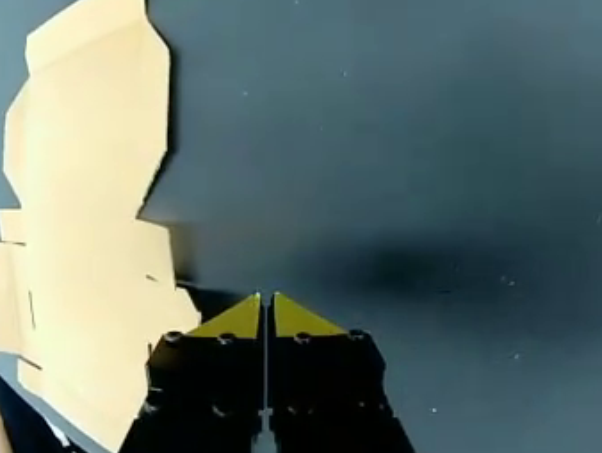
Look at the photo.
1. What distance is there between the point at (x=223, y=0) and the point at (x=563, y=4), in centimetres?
It comes to 18.4 centimetres.
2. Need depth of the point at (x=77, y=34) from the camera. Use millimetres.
The point at (x=77, y=34) sits about 250 millimetres away.
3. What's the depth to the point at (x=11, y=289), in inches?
Close to 13.2 inches.
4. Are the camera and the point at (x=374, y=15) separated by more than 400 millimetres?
no
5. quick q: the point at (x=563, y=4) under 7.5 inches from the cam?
yes
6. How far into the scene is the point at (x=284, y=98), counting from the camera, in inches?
Close to 6.9 inches.
